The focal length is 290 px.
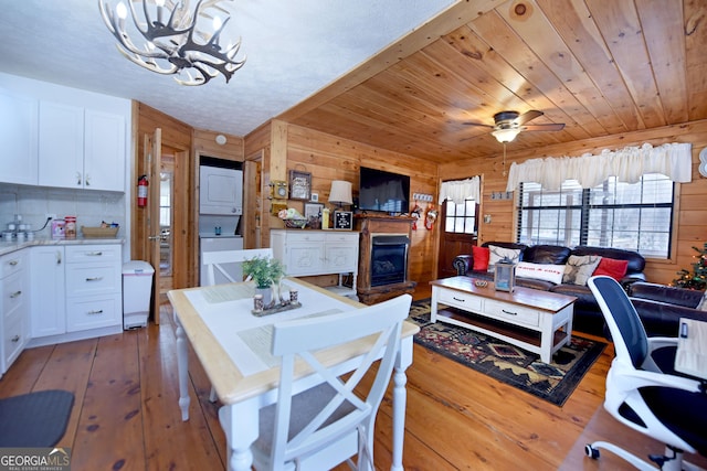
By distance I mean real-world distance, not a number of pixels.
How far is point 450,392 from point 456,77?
2.46 m

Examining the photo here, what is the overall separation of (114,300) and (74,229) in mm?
884

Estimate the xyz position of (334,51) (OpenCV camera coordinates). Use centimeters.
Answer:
(-14, -138, 216)

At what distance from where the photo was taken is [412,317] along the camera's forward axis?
3.41 metres

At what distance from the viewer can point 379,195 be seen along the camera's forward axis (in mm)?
4570

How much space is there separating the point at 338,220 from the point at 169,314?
93.7 inches

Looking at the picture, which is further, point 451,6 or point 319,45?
point 319,45

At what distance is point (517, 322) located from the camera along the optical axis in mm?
2539

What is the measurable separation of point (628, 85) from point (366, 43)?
7.62 ft

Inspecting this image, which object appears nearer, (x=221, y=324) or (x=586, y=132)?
(x=221, y=324)

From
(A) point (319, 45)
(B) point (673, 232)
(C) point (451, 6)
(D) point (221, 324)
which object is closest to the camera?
(D) point (221, 324)

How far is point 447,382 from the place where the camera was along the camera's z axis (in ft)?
6.84

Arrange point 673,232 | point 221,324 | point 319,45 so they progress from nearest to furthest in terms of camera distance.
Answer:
point 221,324 < point 319,45 < point 673,232

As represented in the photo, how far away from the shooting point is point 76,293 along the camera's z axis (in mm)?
2568

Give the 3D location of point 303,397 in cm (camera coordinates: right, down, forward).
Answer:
(-20, 63, 112)

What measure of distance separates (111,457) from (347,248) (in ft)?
9.81

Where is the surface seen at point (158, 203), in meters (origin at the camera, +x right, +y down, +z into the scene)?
(-2.03, -0.33, 3.01)

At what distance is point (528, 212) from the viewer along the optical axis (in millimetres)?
4656

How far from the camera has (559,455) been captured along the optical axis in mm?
1453

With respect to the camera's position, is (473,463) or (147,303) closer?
(473,463)

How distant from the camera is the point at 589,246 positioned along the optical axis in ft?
13.2

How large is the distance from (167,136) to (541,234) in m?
5.52

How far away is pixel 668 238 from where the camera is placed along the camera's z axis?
3.48 meters
